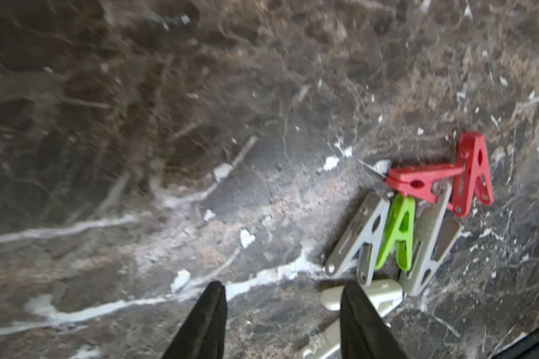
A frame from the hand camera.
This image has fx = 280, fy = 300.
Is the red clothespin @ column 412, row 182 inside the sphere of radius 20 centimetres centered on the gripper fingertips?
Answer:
Yep
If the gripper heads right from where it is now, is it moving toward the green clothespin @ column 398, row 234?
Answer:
Yep
